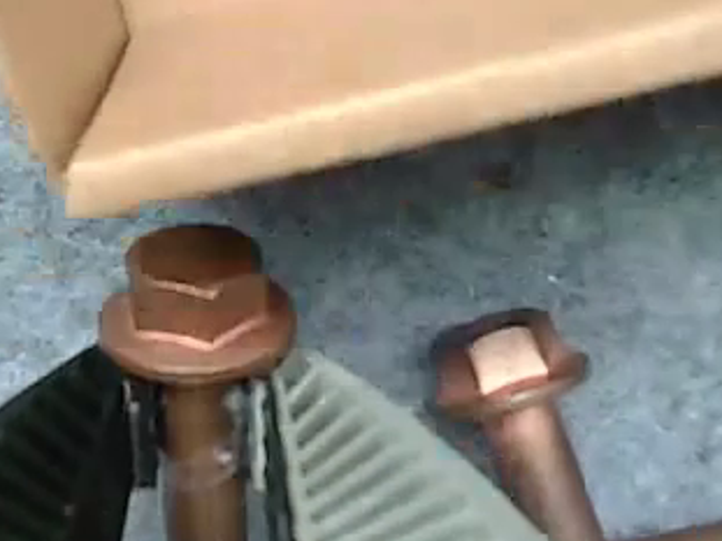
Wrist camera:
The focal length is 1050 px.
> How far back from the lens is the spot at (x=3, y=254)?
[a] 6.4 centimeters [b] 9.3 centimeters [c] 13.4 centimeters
[c]
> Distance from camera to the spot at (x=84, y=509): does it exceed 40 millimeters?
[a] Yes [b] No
[a]
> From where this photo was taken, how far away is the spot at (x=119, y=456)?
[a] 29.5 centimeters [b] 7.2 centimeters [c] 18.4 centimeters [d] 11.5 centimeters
[d]
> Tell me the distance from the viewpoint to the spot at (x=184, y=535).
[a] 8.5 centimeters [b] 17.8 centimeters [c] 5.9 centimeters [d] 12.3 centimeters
[d]
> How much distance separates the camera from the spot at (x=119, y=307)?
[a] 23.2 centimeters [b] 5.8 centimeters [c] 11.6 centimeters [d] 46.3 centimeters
[c]
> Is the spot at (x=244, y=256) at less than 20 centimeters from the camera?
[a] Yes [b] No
[a]
